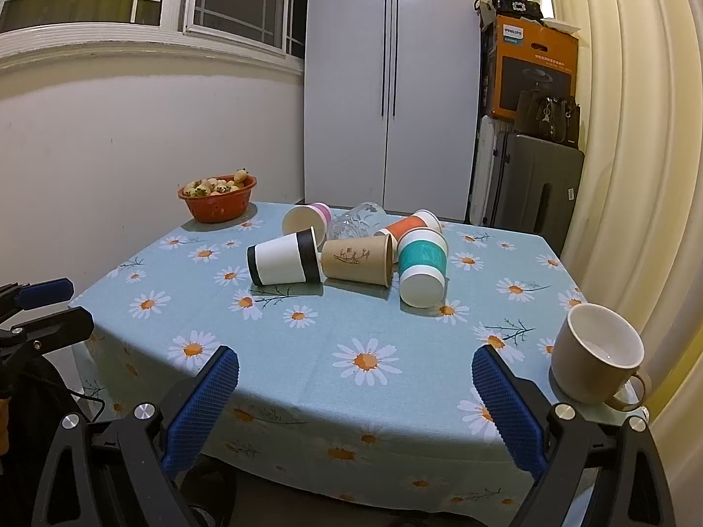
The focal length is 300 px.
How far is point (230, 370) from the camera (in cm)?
10.3
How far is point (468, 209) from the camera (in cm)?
167.5
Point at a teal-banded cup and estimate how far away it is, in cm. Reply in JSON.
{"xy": [423, 251], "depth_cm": 36.3}
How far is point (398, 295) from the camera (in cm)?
38.8
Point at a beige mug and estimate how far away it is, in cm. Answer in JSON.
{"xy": [586, 357], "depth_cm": 19.4}
